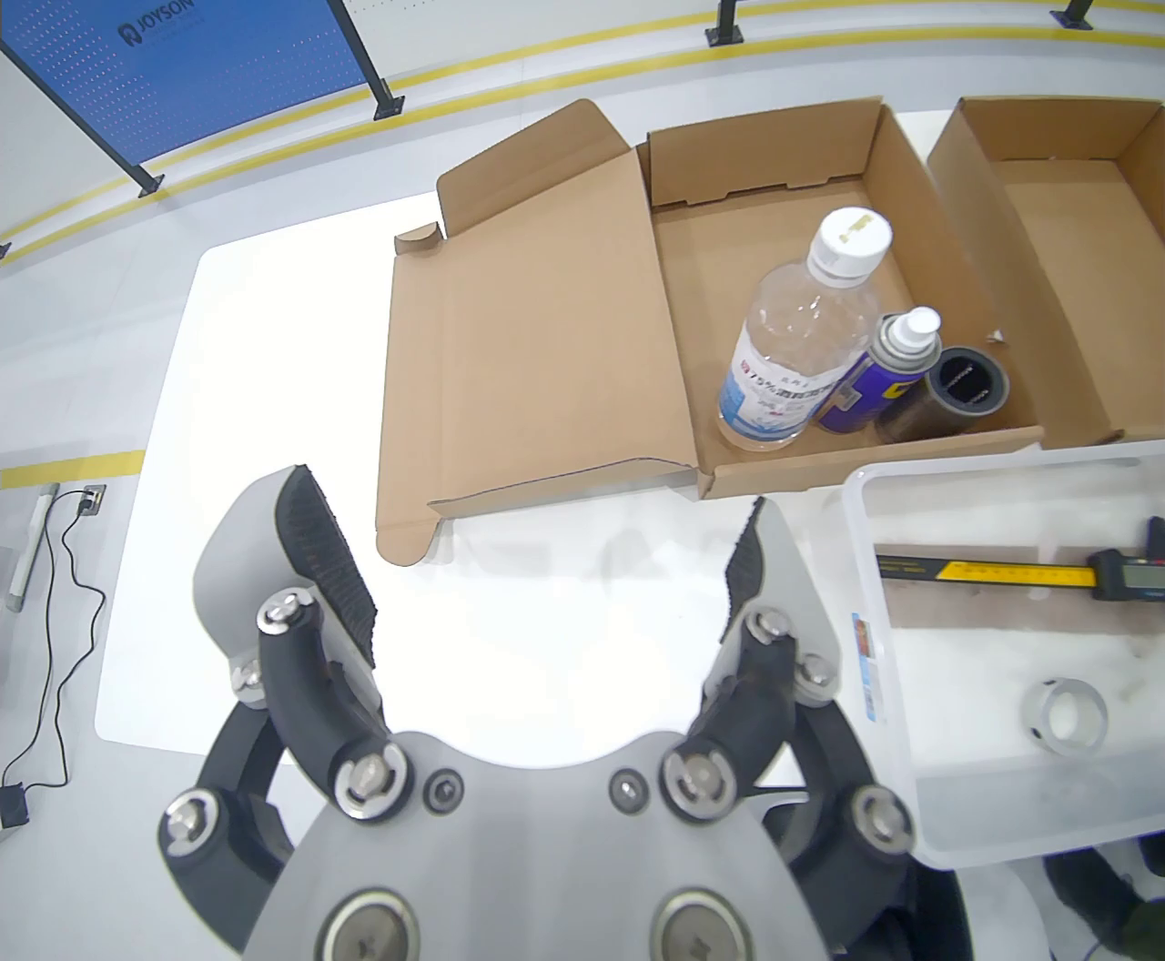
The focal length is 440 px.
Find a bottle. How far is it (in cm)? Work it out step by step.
Position in the image: (815, 311)
Opposite edges: (751, 307), (861, 351)
Size in pixels = sqrt((861 - 751)**2 + (351 - 307)**2) = 118 px
True size ~ 6.2 cm
Depth = focal length * true size / size in pixels = 440 * 6.2 / 118 = 23.1 cm
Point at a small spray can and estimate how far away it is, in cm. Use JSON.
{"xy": [907, 345], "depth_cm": 24.2}
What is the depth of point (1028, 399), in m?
0.261
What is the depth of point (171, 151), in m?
2.088
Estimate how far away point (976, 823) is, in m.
0.250
